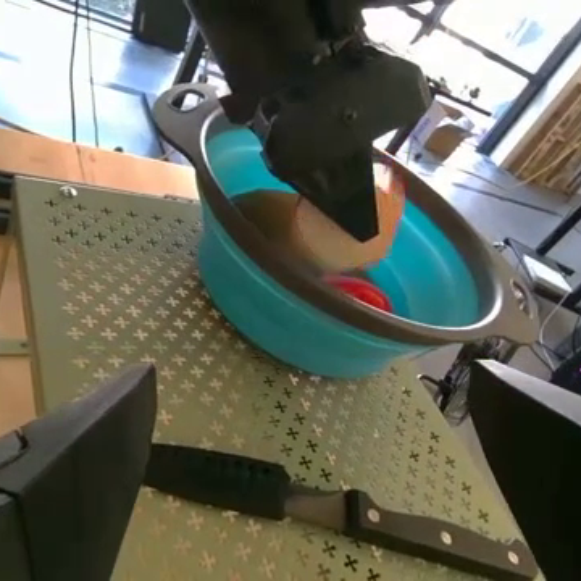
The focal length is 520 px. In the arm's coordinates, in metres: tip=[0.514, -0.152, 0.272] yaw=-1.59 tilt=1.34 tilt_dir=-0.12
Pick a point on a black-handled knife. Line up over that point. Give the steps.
Black-handled knife: at (280, 483)
Going straight down, the gripper lands: below the picture
Error right in the picture: about 0.041 m
Error up in the picture: about 0.057 m
Picture right, in the arm's axes = (cos(yaw), sin(yaw)) = (cos(-1.59), sin(-1.59)) = (-0.019, -1.000)
Picture up, in the arm's axes = (-sin(yaw), cos(yaw)) = (1.000, -0.019)
Move = error right * picture right + error up * picture up = 0.041 * (-0.019, -1.000) + 0.057 * (1.000, -0.019) = (0.056, -0.042) m
Target = tip + move = (0.514, -0.152) + (0.056, -0.042) = (0.570, -0.194) m
Length of the move = sqrt(0.056^2 + (-0.042)^2) = 0.070 m
Already lined up (within 0.02 m)? 0.070 >= 0.02, so no
